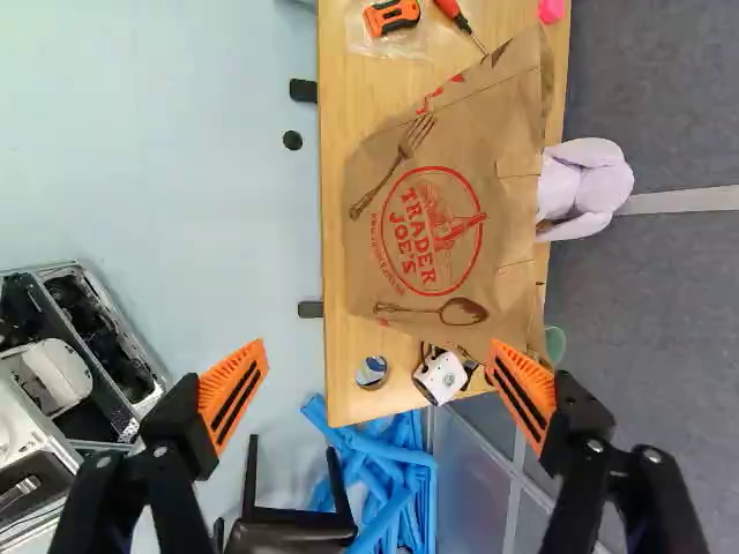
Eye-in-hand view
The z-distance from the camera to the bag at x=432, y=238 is 39.8 cm.
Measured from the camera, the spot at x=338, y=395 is 58.6 cm away.
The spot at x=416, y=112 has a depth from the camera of 34.2 cm.
